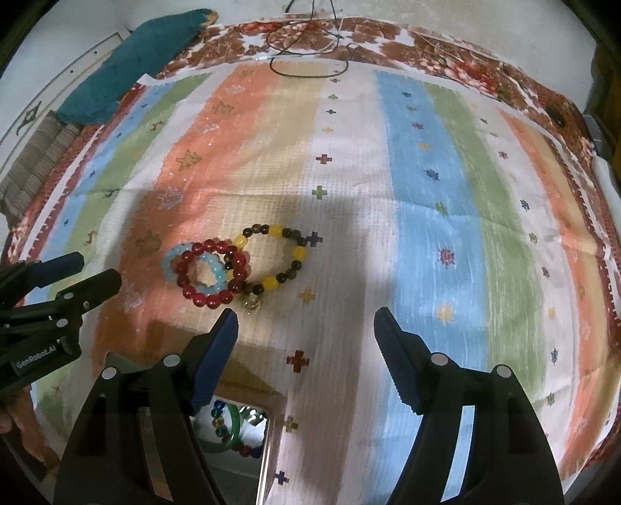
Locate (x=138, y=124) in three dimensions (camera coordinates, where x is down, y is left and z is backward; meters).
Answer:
(-0.277, 0.365, -0.354)

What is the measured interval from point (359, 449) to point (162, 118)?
575mm

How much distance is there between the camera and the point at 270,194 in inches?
10.12

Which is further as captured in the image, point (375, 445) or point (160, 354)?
point (160, 354)

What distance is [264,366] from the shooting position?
0.185 metres

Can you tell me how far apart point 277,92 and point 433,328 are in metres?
0.424

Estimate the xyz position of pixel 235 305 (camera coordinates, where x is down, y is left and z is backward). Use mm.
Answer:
(46, 67, -207)

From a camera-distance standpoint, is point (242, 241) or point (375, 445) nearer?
point (375, 445)

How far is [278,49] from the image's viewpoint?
445 millimetres

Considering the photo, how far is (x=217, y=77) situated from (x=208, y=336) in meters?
0.559

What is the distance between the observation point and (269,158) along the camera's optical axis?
28.1 cm

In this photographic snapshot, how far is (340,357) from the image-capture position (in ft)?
0.605

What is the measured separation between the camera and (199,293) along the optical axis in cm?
20.0

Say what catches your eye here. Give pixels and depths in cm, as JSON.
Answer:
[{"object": "open tan box", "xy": [272, 447], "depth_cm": 15.0}]

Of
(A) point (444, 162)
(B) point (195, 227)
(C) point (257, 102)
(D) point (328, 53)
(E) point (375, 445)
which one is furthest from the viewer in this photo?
(D) point (328, 53)

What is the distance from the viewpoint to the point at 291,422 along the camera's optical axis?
6.36 inches

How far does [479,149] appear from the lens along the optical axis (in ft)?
0.974

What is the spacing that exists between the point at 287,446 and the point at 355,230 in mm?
211
